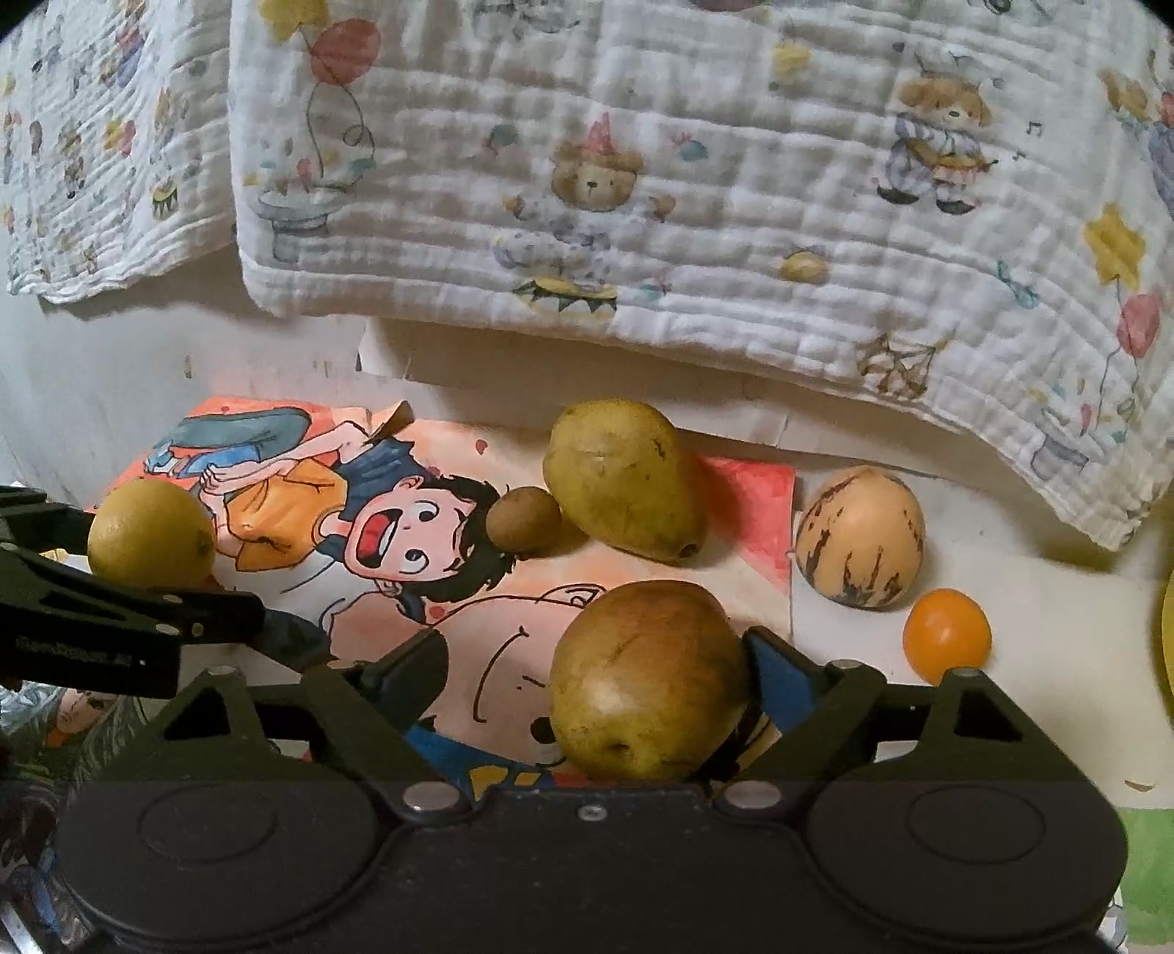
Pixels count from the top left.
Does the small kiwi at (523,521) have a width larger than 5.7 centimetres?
No.

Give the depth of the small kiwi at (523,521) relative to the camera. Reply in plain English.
Roughly 21.2 centimetres.

